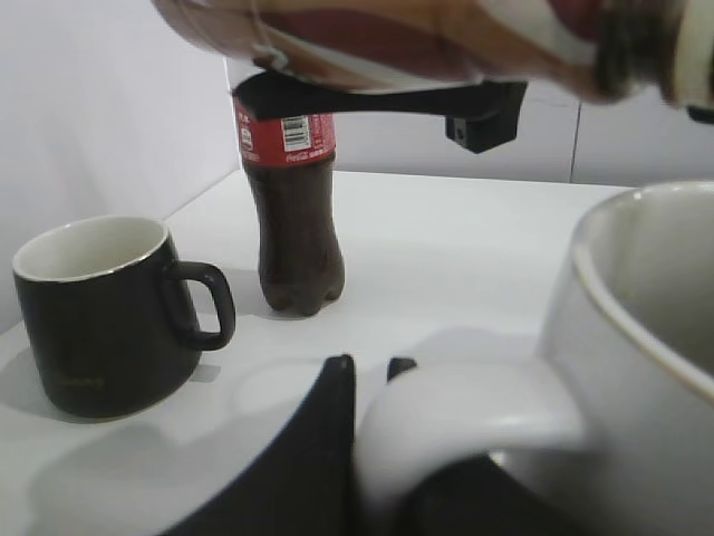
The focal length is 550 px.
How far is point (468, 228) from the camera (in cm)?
50.0
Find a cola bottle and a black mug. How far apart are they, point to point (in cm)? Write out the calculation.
Cola bottle: at (292, 213), depth ~ 35.3 cm
Black mug: at (102, 318), depth ~ 28.2 cm
Difference across the image ~ 10.6 cm
Depth difference = 35.3 - 28.2 = 7.1 cm
Total distance = sqrt(difference across the image**2 + depth difference**2) = sqrt(10.6**2 + 7.1**2) = 12.8 cm
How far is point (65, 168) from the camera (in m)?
0.427
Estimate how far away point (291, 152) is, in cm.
33.0
